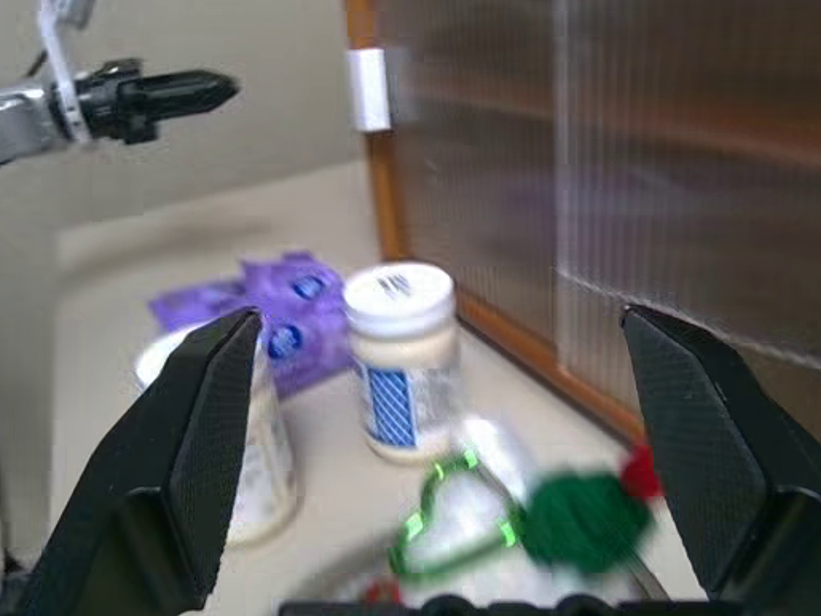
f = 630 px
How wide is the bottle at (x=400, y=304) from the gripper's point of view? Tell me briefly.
I'd put it at 5cm.

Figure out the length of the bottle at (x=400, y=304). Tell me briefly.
I make the bottle at (x=400, y=304) about 10cm.

